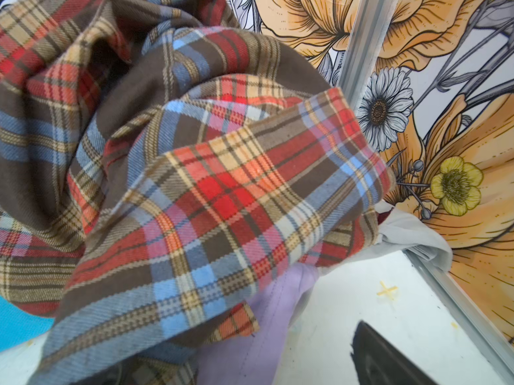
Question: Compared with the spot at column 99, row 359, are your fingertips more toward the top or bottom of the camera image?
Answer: Top.

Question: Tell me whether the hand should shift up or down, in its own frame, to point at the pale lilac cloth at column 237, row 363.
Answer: down

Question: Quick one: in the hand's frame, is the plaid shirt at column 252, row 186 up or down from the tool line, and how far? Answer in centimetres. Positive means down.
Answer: -5.4

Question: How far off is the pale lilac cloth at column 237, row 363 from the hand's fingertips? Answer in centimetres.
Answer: 5.3

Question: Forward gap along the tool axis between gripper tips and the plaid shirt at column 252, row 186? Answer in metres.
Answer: 0.022

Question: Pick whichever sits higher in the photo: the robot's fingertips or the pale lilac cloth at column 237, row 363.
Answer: The robot's fingertips.

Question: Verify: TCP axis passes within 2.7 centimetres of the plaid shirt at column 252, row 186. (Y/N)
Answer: N.

